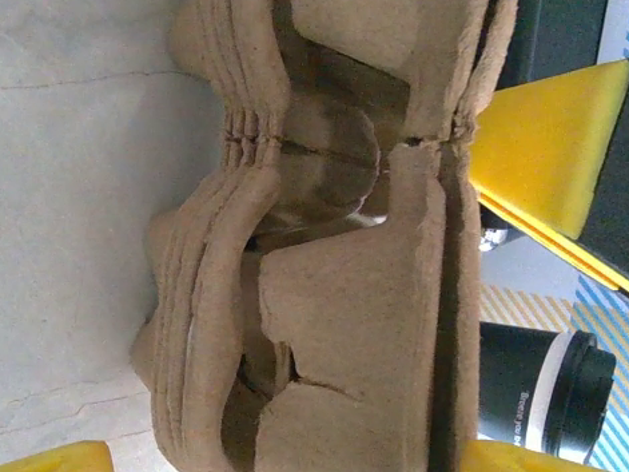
Q1. how far the surface at (x=429, y=217) from the top carrier located at (x=355, y=350)
Use m. Tell me briefly.
A1. Straight line: 0.032 m.

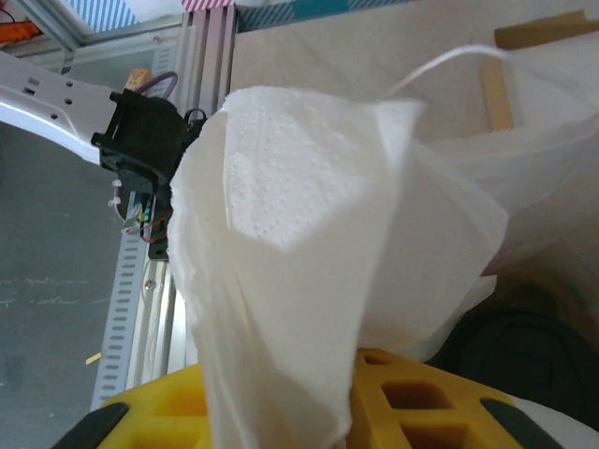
Q2. how far the surface at (x=562, y=221) from the takeout coffee located at (x=528, y=355)
Use m. Tell me briefly.
A2. Straight line: 0.080 m.

